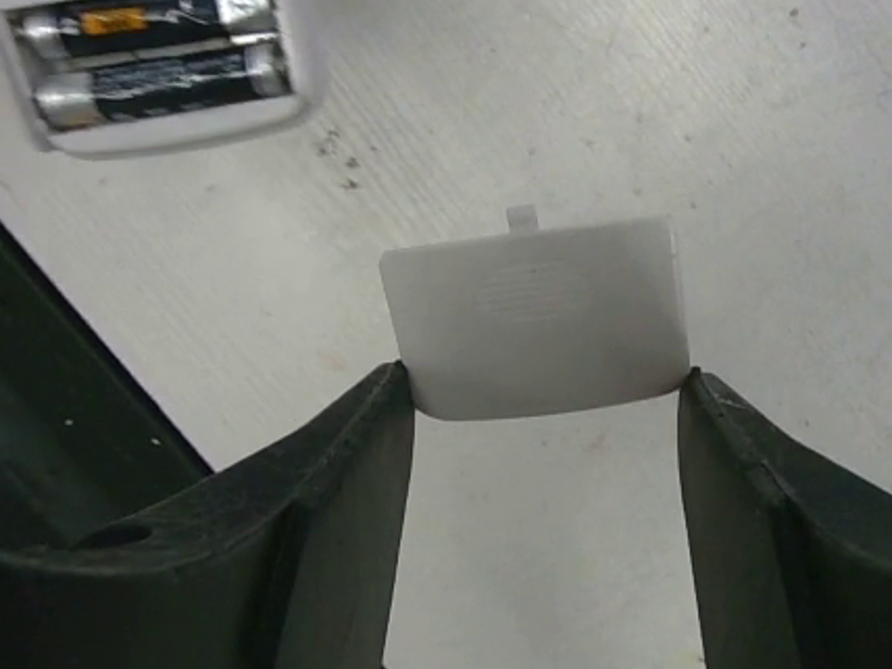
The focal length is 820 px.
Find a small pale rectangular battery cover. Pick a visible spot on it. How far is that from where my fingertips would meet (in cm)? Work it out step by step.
Where the fingertips would meet: at (544, 384), depth ≈ 14.9 cm
Small pale rectangular battery cover: at (519, 324), depth ≈ 14.7 cm
Forward = object depth - fingertip depth = 14.7 - 14.9 = -0.2 cm
Right of the fingertips ≈ -0.4 cm
Down from the fingertips ≈ -1.1 cm
Straight-line distance = √(forward² + right² + down²) = √((-0.2)² + (-0.4)² + (-1.1)²) = 1.2 cm
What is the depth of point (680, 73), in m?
0.283
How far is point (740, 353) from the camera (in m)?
0.300
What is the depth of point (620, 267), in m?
0.144
